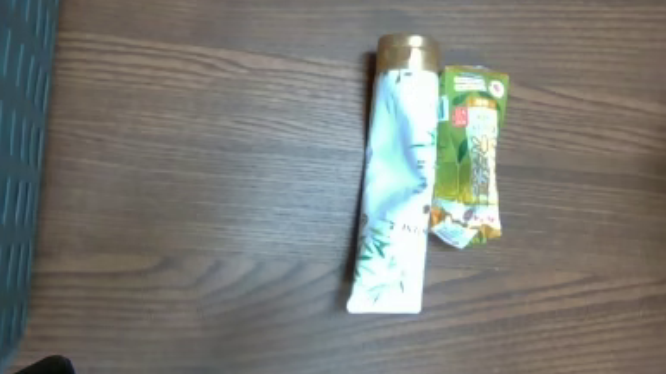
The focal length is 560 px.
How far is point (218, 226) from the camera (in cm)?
42.6
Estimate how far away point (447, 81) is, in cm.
43.1
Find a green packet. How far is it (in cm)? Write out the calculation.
Position in the image: (471, 87)
Edge pixels: (464, 247), (473, 68)
Size in the image = sqrt((473 - 464)**2 + (247 - 68)**2) = 179 px
Physical size ~ 13.9 cm
Distance from the camera = focal length * physical size / size in the image = 560 * 13.9 / 179 = 43.5 cm
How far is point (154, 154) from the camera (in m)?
0.420
